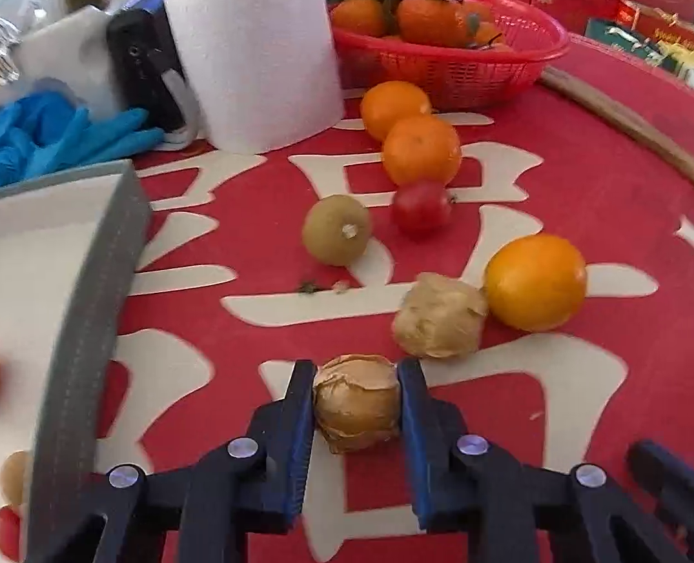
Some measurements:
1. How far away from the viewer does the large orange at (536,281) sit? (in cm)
11.7 centimeters
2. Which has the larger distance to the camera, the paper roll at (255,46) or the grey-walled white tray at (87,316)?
the paper roll
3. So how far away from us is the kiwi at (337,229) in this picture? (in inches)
5.5 inches
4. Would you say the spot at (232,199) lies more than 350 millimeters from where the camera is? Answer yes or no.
no
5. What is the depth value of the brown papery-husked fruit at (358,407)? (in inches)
4.1 inches
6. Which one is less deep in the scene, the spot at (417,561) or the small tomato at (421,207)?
the spot at (417,561)
